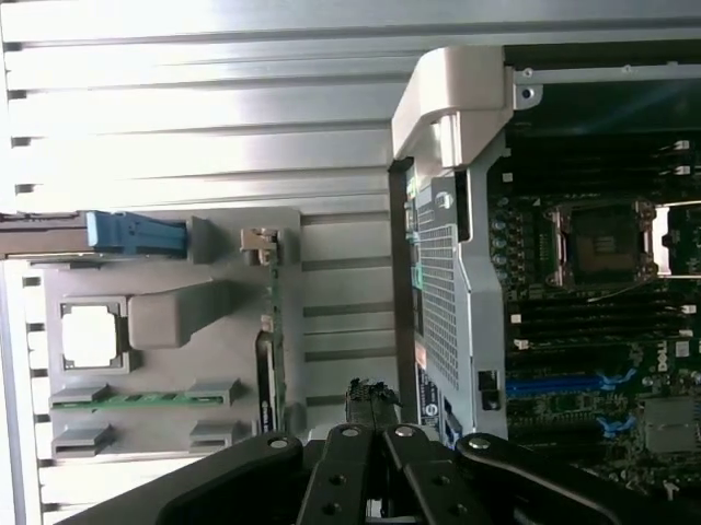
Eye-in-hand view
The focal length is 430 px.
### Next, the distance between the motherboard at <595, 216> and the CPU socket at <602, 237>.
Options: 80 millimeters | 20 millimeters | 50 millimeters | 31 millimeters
20 millimeters

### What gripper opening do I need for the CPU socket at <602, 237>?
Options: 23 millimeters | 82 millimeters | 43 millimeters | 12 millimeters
82 millimeters

